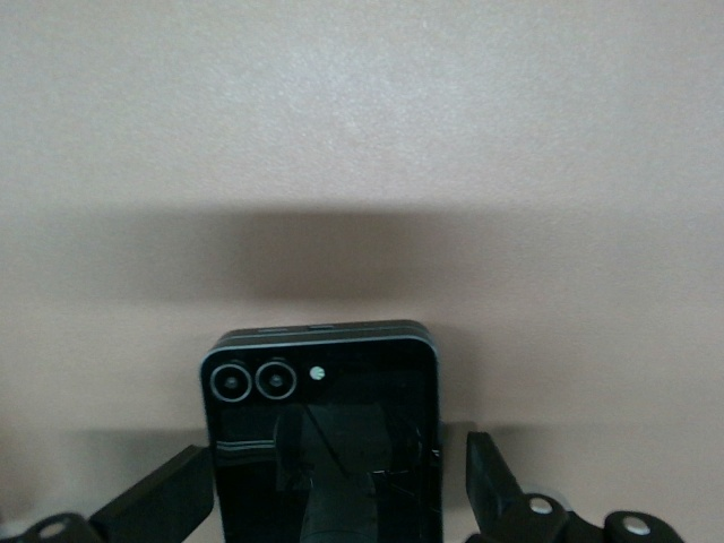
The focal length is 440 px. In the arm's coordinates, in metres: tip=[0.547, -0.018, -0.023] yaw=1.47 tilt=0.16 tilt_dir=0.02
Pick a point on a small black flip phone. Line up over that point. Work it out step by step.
Small black flip phone: pixel (321, 429)
Going straight down, the gripper lands at: (338, 442)
Error right in the picture ≈ -0.003 m
Error up in the picture ≈ 0.025 m
Picture right, in the arm's axes = (cos(yaw), sin(yaw)) = (cos(1.47), sin(1.47)) = (0.101, 0.995)
Picture up, in the arm's axes = (-sin(yaw), cos(yaw)) = (-0.995, 0.101)
Move = error right × picture right + error up × picture up = -0.003 × (0.101, 0.995) + 0.025 × (-0.995, 0.101) = (-0.025, 0.000) m
New position = tip + move = (0.547, -0.018) + (-0.025, 0.000) = (0.522, -0.018) m
Distance to move = √((-0.025)² + 0.000²) = 0.025 m
Lined up before the move (within 0.02 m)? 0.025 ≥ 0.02, so no
